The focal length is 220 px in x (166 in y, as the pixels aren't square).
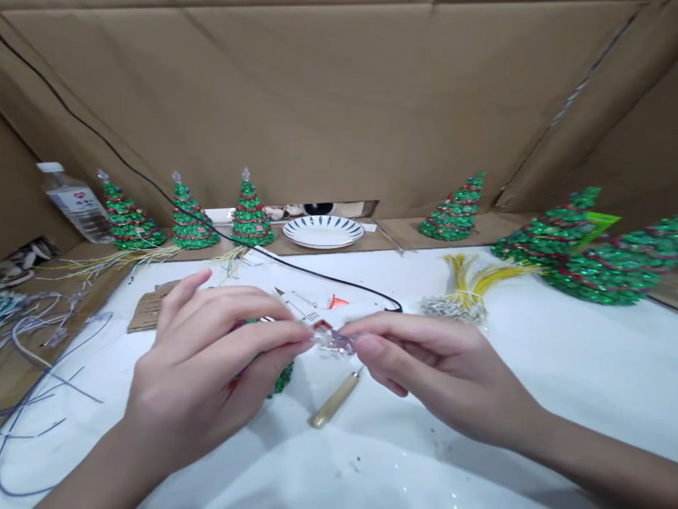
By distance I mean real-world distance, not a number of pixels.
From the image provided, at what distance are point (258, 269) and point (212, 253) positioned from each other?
129 millimetres

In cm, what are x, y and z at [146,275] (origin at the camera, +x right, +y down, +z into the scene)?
(-34.6, 5.1, 33.3)

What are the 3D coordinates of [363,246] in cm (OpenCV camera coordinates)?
(4.6, -2.1, 50.0)

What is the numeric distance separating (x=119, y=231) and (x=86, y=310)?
21.8cm

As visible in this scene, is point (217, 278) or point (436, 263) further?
point (436, 263)

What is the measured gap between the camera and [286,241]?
49.3cm

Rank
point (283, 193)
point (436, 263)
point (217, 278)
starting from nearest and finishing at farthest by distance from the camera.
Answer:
point (217, 278)
point (436, 263)
point (283, 193)

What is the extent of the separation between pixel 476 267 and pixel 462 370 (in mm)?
347

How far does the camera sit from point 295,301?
0.31m

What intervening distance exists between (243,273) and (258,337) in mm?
314

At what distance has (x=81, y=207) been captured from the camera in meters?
0.34

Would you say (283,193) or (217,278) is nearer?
(217,278)

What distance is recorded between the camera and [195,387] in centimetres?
7.1

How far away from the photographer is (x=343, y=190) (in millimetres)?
559

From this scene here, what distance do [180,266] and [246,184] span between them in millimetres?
243

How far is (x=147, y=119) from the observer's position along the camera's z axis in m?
0.34

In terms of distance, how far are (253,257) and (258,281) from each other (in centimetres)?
8.7

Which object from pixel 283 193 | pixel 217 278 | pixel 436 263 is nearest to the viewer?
pixel 217 278

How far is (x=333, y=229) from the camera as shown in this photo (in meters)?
0.53

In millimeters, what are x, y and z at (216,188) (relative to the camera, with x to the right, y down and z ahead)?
(-275, -199, 457)

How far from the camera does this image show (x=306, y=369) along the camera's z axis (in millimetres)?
242

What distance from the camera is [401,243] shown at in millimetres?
534
